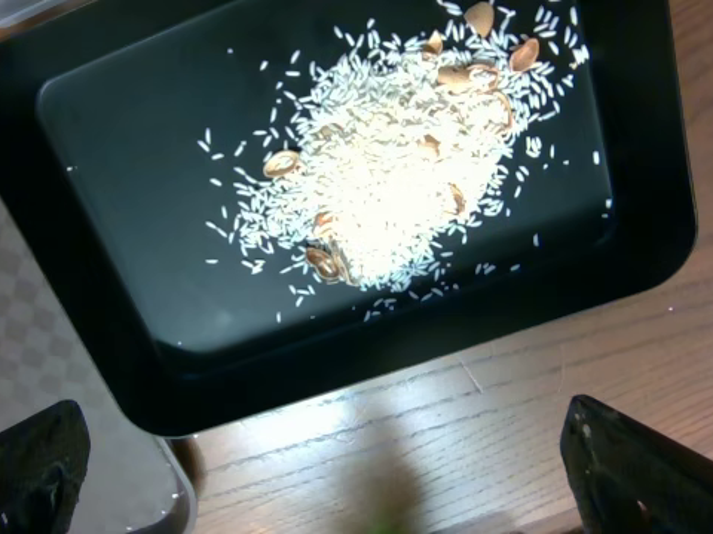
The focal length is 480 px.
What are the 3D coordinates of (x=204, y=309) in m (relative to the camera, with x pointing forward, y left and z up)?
(0.251, 0.081, -0.023)

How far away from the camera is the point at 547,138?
237 millimetres

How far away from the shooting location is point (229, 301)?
251 mm

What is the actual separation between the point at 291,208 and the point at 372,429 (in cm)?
14.0

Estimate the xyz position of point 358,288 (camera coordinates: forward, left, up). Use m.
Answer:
(0.254, -0.001, -0.011)

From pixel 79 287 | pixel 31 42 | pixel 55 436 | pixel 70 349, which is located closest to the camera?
pixel 55 436

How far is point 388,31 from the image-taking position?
216 millimetres

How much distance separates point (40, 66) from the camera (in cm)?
19.7

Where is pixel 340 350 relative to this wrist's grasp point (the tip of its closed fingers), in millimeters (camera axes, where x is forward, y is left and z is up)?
(158, 0, -9)

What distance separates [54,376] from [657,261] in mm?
313

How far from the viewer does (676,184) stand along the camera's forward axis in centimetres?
21.8

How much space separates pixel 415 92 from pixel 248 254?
11.2 centimetres

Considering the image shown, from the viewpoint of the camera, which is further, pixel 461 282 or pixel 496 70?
pixel 461 282

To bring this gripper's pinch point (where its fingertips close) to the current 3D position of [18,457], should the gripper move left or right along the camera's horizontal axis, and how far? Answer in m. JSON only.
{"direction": "left", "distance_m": 0.044}

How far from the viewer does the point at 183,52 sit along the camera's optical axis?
0.212m

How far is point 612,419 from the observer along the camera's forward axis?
8.5 cm

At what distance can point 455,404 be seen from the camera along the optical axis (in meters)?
0.284

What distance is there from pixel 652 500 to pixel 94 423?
0.920ft

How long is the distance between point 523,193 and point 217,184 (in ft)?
0.494

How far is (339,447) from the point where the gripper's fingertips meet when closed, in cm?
20.7

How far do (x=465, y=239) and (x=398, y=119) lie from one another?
7.0 centimetres

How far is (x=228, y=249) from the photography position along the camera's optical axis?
0.242m

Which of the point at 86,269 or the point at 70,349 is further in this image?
the point at 70,349

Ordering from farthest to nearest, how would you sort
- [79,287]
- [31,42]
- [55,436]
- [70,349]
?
1. [70,349]
2. [79,287]
3. [31,42]
4. [55,436]

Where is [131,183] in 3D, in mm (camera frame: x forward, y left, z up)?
(228, 111, 41)

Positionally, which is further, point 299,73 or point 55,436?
point 299,73

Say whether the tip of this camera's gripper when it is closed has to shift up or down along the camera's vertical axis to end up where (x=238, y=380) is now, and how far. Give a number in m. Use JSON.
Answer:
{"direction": "down", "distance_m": 0.027}
